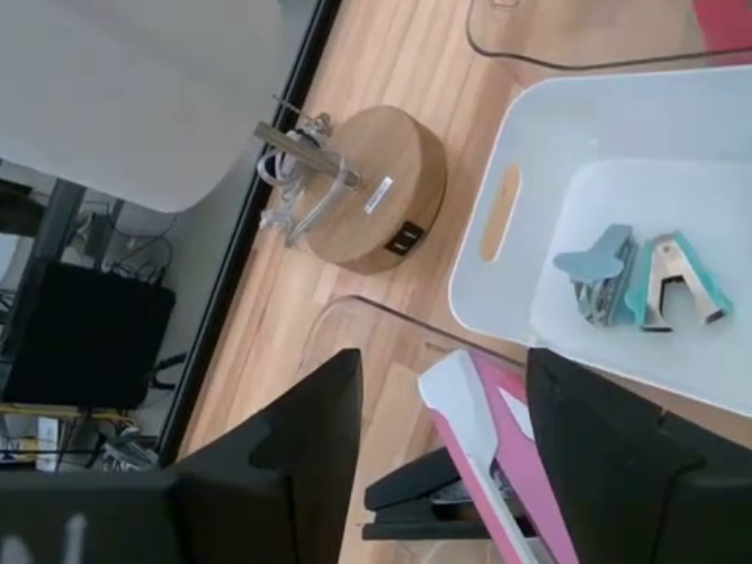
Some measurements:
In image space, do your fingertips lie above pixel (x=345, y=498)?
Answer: yes
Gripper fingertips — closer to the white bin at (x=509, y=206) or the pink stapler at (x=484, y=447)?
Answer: the pink stapler
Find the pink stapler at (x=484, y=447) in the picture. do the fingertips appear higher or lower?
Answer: higher
